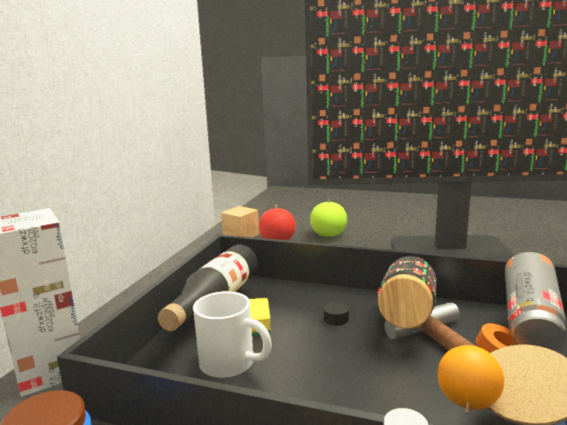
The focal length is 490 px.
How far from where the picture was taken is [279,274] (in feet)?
2.859

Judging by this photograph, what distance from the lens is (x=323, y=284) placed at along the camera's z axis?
847 millimetres

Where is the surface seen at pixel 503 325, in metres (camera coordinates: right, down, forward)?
(0.315, 0.162, 0.702)

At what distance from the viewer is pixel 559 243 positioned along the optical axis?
992 mm

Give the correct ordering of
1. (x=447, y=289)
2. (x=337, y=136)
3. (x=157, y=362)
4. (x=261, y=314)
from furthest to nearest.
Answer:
(x=337, y=136) → (x=447, y=289) → (x=261, y=314) → (x=157, y=362)

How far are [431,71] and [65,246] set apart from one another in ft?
2.598

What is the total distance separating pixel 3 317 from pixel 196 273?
0.792 ft

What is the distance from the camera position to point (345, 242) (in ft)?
3.425

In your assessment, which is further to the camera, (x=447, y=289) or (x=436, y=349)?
(x=447, y=289)

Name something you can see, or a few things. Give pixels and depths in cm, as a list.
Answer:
- jar [407,292]: 62.8 cm
- monitor [437,101]: 86.7 cm
- cube [240,221]: 105.3 cm

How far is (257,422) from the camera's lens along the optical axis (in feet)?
1.552

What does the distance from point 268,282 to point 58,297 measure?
14.57 inches

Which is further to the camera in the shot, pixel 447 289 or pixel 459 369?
pixel 447 289

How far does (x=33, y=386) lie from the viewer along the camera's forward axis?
1.955ft

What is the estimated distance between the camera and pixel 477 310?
0.745m

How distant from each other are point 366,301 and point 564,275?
0.953 feet

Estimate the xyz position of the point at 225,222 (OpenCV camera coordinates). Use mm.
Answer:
(-128, 23, 1083)

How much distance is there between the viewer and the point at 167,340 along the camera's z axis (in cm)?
69.5
